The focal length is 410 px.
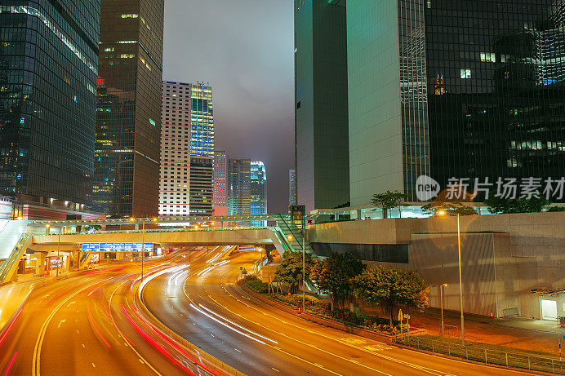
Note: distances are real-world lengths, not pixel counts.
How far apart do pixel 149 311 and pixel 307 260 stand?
22.1 metres

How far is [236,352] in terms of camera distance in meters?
31.0

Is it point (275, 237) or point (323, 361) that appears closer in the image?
point (323, 361)

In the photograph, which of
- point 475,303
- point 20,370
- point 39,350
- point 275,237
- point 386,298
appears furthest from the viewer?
point 275,237

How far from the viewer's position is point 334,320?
42642mm

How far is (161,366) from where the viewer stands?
27.1 metres

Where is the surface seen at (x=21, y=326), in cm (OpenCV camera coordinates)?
(-2574, 1372, 3944)

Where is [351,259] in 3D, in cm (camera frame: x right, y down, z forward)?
(843, 884, 5024)

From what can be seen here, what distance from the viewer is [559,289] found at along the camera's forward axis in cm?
4588

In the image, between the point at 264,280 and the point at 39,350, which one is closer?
the point at 39,350

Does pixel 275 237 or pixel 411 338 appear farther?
pixel 275 237

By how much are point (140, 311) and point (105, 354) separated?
63.7ft

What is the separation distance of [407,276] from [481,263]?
14.5 meters

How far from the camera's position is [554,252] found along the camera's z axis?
47.4 m

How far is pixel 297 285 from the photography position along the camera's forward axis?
59834 mm

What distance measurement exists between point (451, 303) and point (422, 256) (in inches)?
281

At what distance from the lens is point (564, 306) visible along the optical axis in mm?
44489

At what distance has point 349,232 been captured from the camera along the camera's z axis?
2778 inches

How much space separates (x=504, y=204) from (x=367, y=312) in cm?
4046

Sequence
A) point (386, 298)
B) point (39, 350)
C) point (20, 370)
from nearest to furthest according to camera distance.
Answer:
point (20, 370) < point (39, 350) < point (386, 298)

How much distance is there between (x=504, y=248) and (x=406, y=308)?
14429mm

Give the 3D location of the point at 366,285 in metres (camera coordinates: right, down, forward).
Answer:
(8.47, 9.97, 41.61)

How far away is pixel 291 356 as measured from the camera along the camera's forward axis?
30.2 meters
